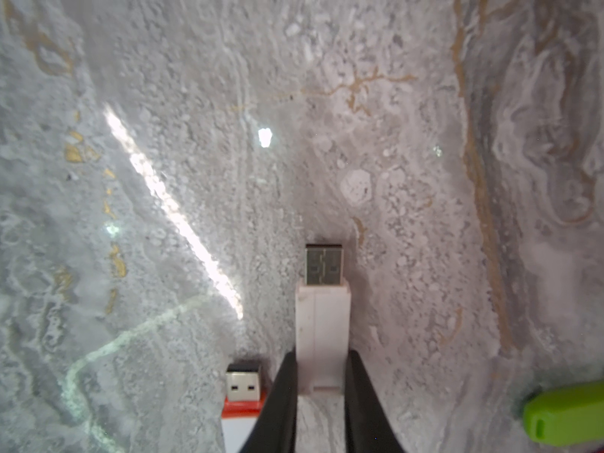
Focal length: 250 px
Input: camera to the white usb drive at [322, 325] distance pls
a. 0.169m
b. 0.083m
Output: b.
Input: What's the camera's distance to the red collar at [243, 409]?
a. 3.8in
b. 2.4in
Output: a.
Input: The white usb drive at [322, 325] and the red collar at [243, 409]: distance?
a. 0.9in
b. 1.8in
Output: b.
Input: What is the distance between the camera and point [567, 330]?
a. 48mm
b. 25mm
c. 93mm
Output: c.
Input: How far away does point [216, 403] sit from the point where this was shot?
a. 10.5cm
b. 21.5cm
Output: a.
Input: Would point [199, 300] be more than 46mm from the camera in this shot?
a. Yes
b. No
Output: a.
